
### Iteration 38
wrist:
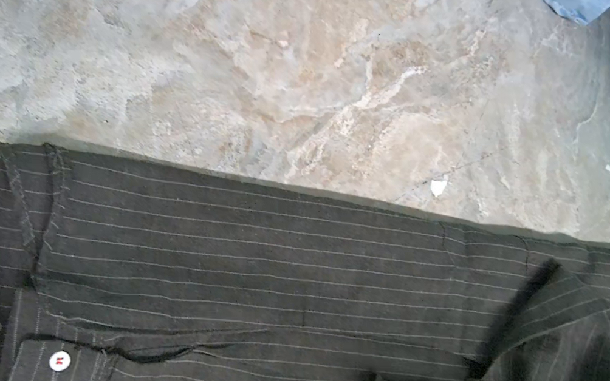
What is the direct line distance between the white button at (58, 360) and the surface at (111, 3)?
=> 24.9 cm
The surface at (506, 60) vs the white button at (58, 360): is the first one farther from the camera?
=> yes

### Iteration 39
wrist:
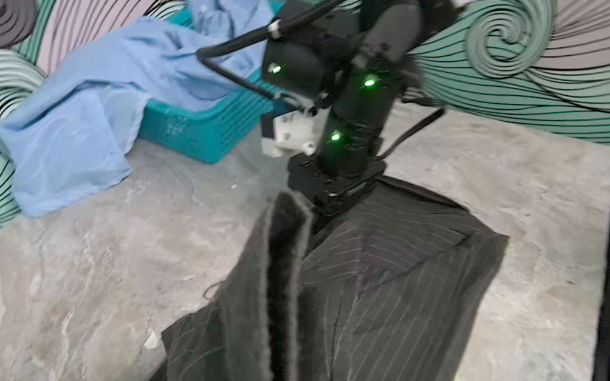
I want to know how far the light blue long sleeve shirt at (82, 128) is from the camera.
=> 55.3 cm

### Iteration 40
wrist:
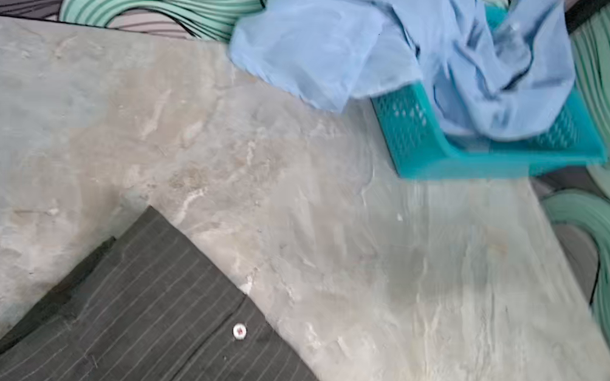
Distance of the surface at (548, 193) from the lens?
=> 75.6 cm
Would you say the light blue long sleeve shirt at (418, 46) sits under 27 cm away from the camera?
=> no
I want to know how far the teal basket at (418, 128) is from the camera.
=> 53.8 cm
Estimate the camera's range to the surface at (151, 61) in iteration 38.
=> 32.4 cm
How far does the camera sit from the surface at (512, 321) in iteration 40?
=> 55.6 cm
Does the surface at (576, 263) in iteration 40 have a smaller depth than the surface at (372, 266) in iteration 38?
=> no
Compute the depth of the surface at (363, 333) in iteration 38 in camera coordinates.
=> 33.1 cm
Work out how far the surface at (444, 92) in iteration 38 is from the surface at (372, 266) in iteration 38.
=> 19.6 cm
